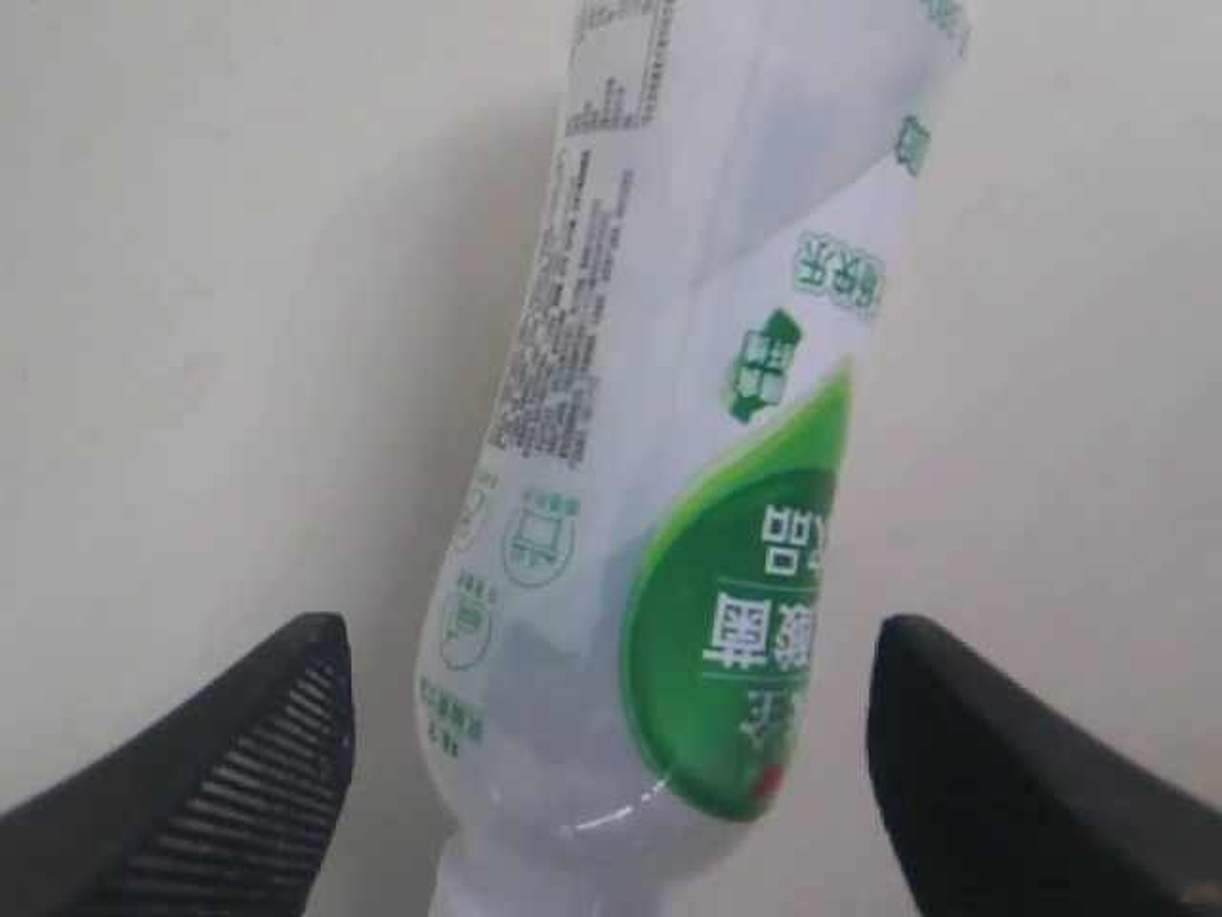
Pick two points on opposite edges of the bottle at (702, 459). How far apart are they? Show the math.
Real span: about 5.3 cm
Edge pixels: (495, 409), (834, 492)
Span in the image = sqrt((834 - 495)^2 + (492 - 409)^2) = 349 px
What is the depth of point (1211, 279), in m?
0.179
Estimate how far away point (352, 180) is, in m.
0.200
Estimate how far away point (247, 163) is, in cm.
20.3
